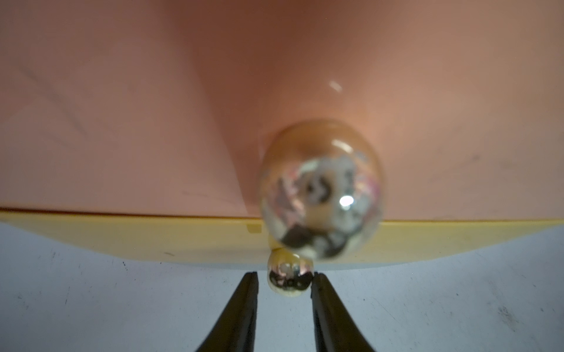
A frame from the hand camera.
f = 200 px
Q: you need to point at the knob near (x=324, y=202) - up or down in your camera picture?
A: The answer is up.
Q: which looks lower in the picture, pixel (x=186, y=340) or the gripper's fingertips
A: Pixel (x=186, y=340) is lower in the picture.
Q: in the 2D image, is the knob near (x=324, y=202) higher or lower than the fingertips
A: In the 2D image, the knob near (x=324, y=202) appears higher than the fingertips.
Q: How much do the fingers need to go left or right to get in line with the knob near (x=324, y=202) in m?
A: Probably 0.011 meters right.
